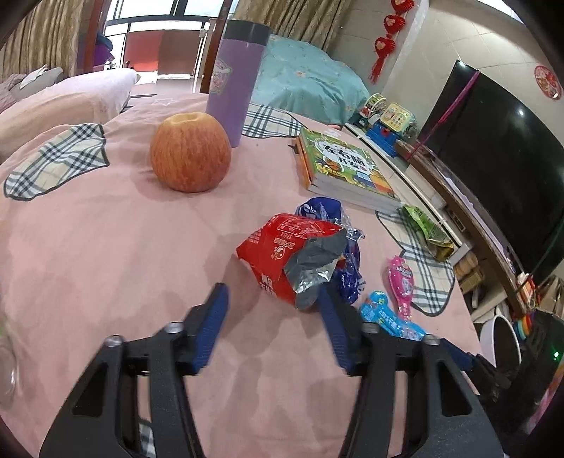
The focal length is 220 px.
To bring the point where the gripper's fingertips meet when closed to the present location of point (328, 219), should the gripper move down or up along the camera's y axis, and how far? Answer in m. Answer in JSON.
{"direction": "up", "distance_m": 0.045}

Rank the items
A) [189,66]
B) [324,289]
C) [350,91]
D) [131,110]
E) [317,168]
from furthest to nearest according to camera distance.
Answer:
[189,66] > [350,91] > [131,110] > [317,168] > [324,289]

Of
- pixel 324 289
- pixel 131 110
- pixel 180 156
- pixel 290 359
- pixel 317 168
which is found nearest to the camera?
pixel 324 289

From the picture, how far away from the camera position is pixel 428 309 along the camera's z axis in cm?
20.9

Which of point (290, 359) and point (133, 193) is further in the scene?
point (133, 193)

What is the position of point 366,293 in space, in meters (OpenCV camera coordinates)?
(0.096, 0.063, 0.200)

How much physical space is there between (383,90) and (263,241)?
1.833m

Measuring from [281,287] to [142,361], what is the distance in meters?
0.093

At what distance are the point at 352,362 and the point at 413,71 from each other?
1.956m

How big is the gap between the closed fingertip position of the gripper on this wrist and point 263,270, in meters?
0.019

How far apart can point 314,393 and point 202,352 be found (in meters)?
0.105

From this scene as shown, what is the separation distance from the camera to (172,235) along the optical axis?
17.9 cm

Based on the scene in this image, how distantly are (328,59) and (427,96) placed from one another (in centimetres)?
91.8

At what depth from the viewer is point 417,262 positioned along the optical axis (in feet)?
0.856

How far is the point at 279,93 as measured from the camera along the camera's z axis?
1276 millimetres

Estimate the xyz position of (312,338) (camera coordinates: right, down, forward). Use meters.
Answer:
(0.033, 0.084, 0.156)

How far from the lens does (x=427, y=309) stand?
8.21 inches

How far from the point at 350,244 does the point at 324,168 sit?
15.1 cm

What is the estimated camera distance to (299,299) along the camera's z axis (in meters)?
0.125

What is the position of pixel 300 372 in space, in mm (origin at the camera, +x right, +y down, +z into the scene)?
(21, 103, 135)

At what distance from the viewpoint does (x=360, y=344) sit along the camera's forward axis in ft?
0.232

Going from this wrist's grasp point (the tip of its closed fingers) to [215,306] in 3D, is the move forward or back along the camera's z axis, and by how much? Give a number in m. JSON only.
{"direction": "back", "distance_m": 0.033}

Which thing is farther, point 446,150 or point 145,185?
point 446,150

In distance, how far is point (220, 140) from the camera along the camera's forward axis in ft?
0.683

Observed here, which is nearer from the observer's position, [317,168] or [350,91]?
[317,168]

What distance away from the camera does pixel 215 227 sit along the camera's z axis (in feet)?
0.658

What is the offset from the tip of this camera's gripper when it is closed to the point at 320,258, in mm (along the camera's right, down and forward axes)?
(29, -19, -4)
